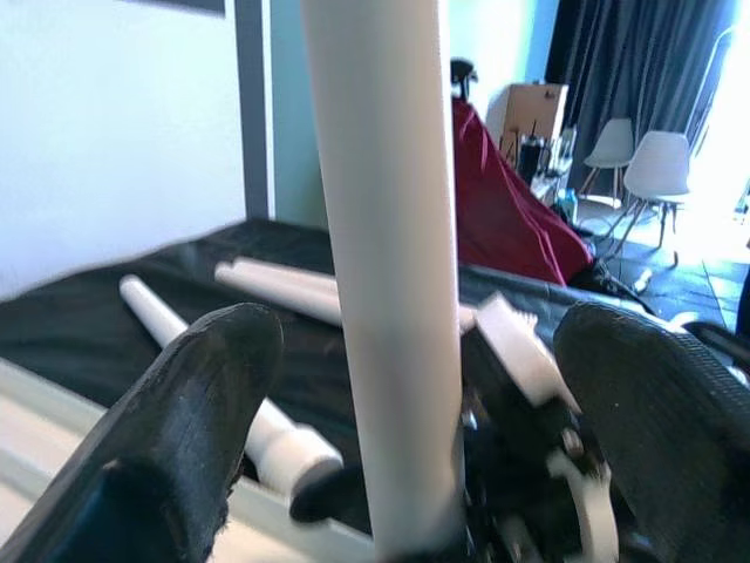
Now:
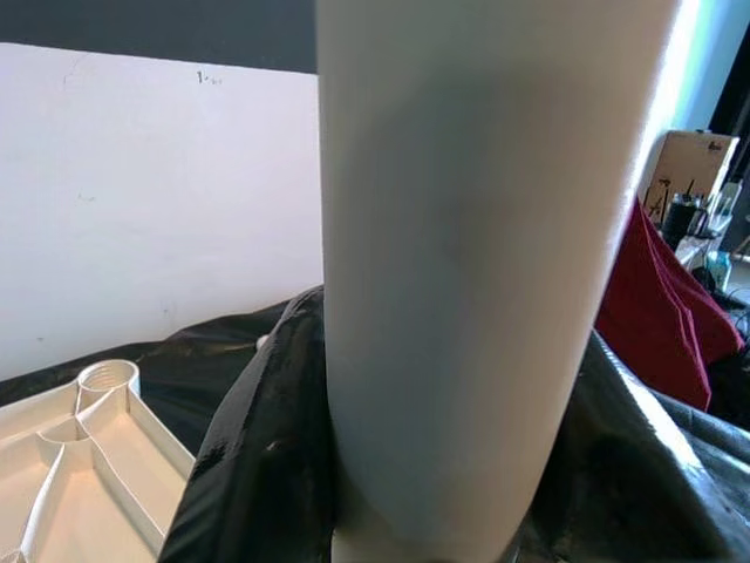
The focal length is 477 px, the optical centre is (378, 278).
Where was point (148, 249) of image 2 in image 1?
out of view
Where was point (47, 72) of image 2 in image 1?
out of view
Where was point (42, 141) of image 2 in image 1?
out of view
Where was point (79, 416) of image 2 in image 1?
out of view
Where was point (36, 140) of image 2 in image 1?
out of view
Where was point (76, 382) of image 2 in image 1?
out of view
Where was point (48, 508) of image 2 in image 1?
out of view
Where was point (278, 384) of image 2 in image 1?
on the gripper
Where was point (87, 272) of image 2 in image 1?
out of view
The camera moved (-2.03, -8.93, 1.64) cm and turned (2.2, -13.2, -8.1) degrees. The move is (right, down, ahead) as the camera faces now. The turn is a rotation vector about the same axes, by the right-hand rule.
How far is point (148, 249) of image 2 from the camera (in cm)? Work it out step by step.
Match in image 1: out of view, so can't triangulate
Depth by eye: about 66.4 cm
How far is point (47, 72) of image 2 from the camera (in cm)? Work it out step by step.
Match in image 1: out of view, so can't triangulate
Depth by eye: about 51.2 cm
